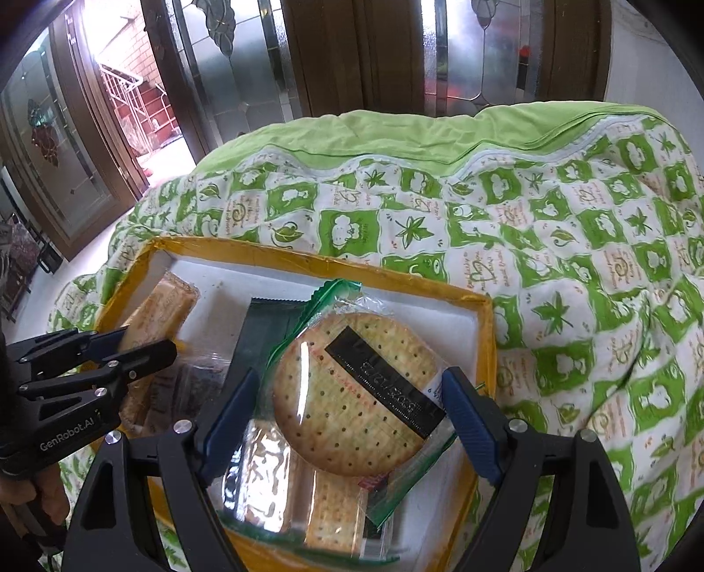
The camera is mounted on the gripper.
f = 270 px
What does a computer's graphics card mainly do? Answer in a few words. Renders images for the display
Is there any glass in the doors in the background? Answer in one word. Yes
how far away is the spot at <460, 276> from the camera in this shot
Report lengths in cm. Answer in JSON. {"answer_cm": 16.7}
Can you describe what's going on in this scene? Black gripper jaws are positioned around a packaged round cracker in a shallow white box with yellowish edges, which also holds other wrapped snacks. At the left, a hand holds a smaller black gripper that is pinching a tan packet. The box rests on patterned fabric, with dark-framed doors and a view of outdoor steps behind it.
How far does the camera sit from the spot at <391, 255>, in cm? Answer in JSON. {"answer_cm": 18.2}
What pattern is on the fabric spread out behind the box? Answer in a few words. Green and white squares with leaves and cartoon animals
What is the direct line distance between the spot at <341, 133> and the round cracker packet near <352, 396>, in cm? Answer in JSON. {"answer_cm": 36.7}
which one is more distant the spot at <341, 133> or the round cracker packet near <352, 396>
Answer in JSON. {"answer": "spot at <341, 133>"}
